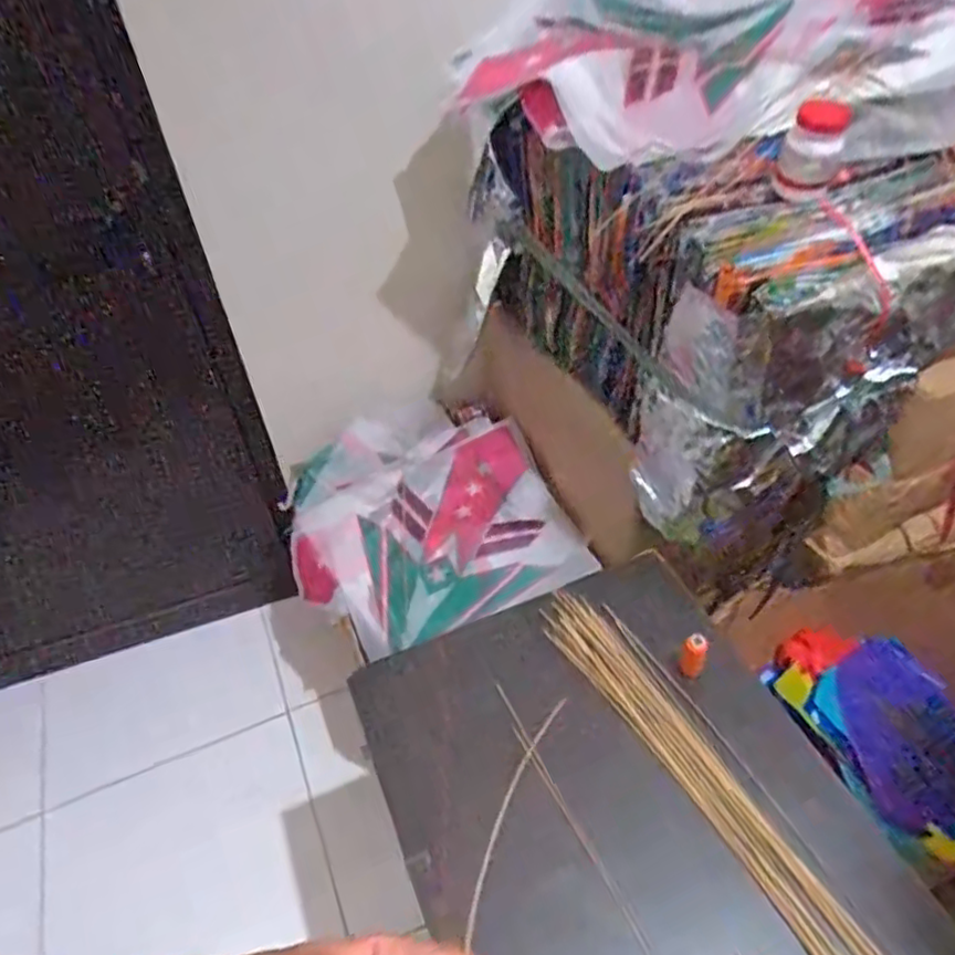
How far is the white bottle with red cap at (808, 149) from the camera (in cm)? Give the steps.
Edges: (824, 97), (796, 200)
Real size ≈ 11.5 cm
Apparent size = sqrt((824 - 796)^2 + (200 - 97)^2) = 107 px
Focal length ≈ 690 px
Depth = focal length * real size / apparent size = 690 * 11.5 / 107 = 74.2 cm
